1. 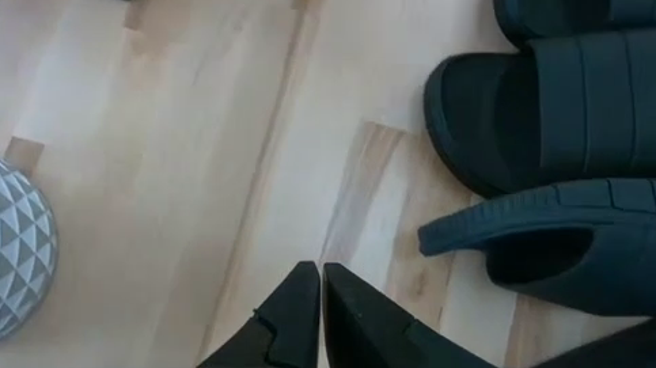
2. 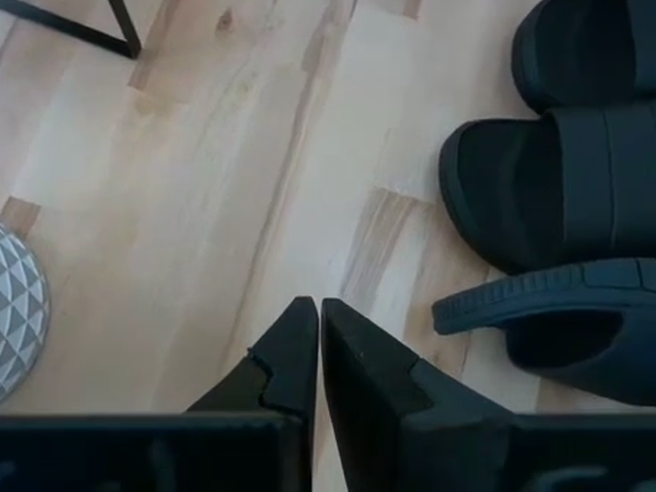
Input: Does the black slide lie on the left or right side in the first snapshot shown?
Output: right
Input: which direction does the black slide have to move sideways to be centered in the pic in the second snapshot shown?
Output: left
